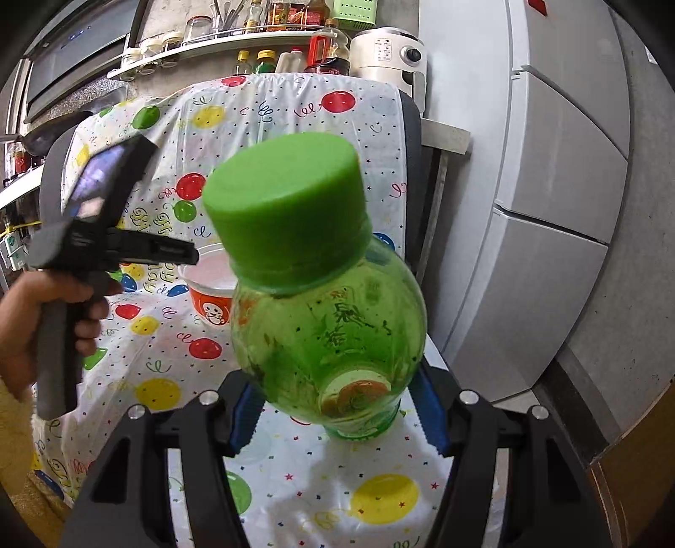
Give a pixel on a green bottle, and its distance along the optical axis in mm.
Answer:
[325, 321], 68 mm

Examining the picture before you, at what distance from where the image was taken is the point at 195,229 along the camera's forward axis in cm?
34.9

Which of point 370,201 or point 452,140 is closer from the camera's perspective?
point 370,201

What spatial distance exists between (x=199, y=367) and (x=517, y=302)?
57.1cm

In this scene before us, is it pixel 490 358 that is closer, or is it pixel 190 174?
pixel 190 174

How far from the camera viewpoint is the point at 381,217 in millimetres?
364

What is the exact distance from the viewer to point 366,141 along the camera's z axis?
331 mm

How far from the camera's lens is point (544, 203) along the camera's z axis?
340 mm

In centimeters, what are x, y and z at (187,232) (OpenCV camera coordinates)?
(-23.2, -8.2, 35.0)

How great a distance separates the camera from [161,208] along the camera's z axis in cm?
32.9

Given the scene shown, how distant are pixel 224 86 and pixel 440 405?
1.524ft

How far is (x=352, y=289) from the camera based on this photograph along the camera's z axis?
68 mm

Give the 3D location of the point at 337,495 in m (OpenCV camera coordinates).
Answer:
(0.000, 0.151, 0.142)

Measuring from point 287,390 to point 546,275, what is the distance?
58.5cm

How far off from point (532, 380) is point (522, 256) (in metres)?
0.594

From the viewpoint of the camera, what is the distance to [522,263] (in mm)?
401

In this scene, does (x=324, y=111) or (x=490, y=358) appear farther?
(x=490, y=358)

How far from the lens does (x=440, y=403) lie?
73mm
